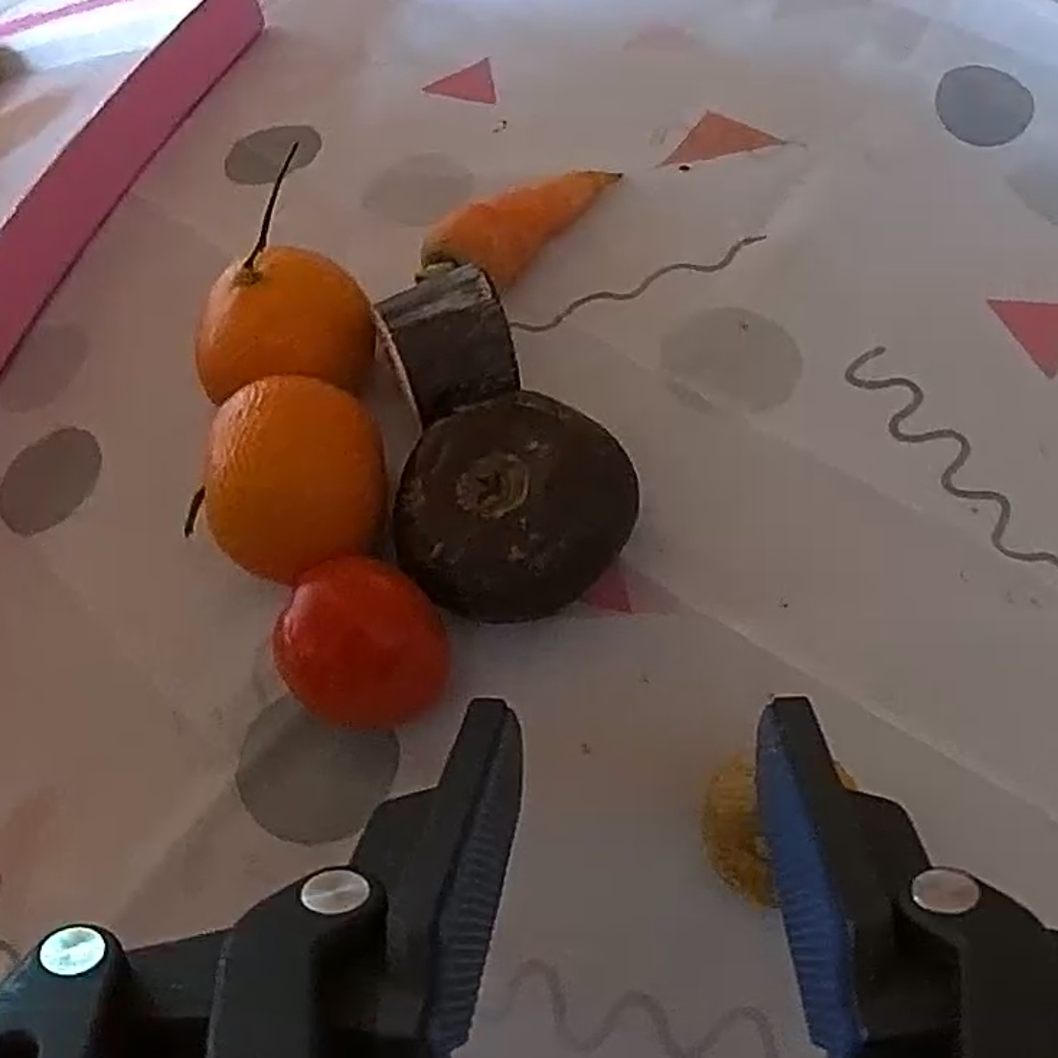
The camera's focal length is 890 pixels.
If the red tomato at 355,642 tows the dark round fruit at 515,505 behind it, which way is the pair heading in the image, left or right?
left
If someone who confuses left with right were asked to point at the object on the left here, which would they point at, the red tomato at 355,642 or the dark round fruit at 515,505?
the dark round fruit
Suppose you list the objects from nearest to farthest relative to the camera. Is the carrot listed earlier than the red tomato at 355,642?
no
